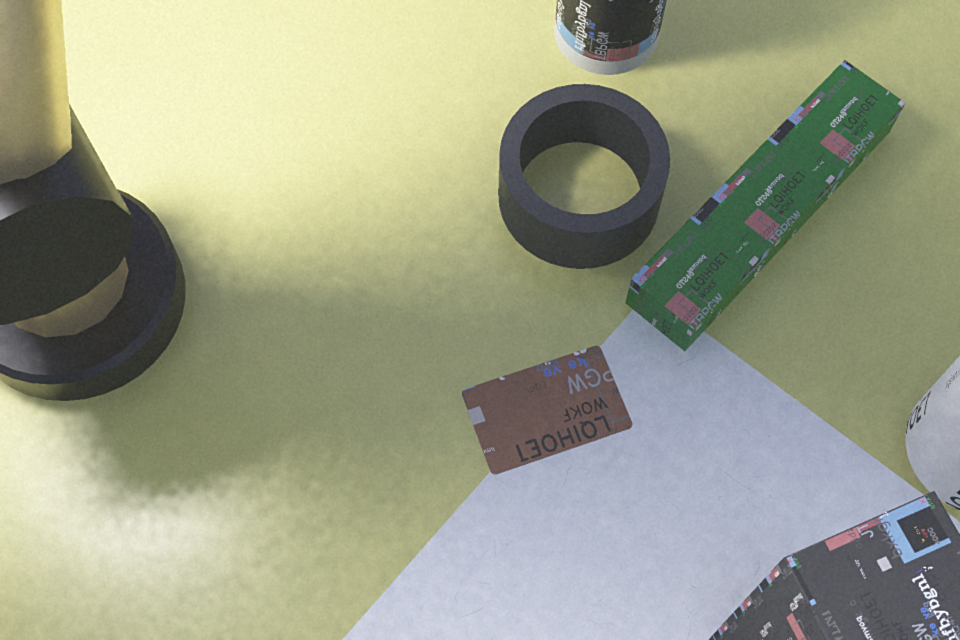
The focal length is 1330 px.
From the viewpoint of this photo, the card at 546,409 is 75.9cm away.
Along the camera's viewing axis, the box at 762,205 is 77.2cm out.
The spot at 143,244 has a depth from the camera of 76.3cm.
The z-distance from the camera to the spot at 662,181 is 76.5cm.
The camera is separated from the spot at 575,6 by 80.1cm.
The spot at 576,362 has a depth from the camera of 77.0cm.
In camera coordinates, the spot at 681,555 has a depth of 72.6cm.
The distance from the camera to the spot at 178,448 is 75.1cm.
